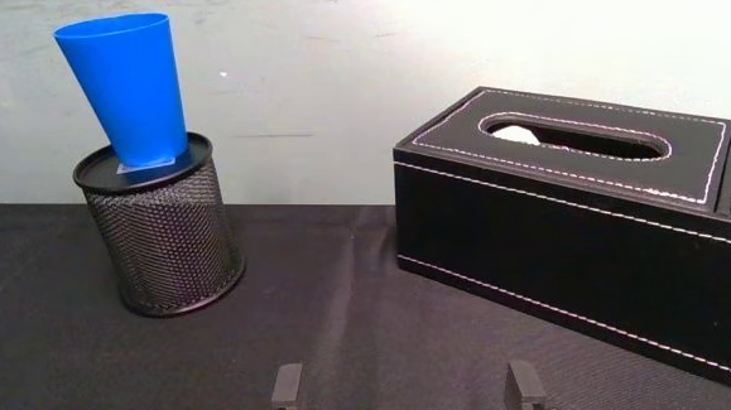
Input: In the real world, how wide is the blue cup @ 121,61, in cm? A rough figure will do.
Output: About 5 centimetres across.
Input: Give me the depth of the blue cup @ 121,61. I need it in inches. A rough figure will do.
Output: The depth is 11 inches.
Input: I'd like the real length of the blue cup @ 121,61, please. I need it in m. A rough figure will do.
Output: 0.09 metres, roughly.
